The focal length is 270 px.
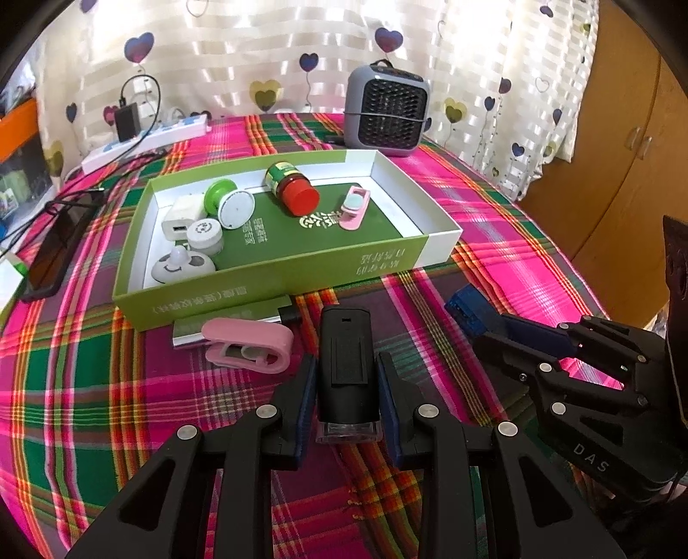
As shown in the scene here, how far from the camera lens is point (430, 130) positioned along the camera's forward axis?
1.822ft

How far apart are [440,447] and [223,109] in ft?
1.96

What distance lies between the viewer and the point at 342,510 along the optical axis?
94mm

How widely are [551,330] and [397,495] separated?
12.5cm

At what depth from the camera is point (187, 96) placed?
1.115 feet

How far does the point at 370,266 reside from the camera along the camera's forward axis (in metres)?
0.17

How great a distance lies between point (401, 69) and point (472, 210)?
0.43m

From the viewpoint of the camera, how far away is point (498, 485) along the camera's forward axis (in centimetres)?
4.8

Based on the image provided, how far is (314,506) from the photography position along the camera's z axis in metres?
0.09

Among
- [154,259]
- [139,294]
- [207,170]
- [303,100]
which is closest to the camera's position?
[139,294]

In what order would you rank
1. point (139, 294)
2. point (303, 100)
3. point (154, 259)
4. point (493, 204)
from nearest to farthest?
point (139, 294)
point (154, 259)
point (493, 204)
point (303, 100)

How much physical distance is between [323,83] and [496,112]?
59.4 centimetres

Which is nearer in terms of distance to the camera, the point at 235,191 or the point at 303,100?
the point at 235,191

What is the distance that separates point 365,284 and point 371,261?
20 mm

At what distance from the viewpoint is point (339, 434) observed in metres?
0.10

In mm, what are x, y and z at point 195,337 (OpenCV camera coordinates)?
(-81, 25, 128)

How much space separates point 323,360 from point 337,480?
6.1 centimetres

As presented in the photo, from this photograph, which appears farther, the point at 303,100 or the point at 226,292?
the point at 303,100

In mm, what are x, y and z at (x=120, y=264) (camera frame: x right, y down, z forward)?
(-135, -17, 118)

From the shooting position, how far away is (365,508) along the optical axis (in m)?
0.10

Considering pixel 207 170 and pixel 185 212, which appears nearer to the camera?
pixel 185 212

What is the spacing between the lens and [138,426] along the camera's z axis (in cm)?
9.7

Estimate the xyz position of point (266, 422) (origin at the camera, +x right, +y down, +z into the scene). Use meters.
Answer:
(-0.024, 0.040, 0.072)
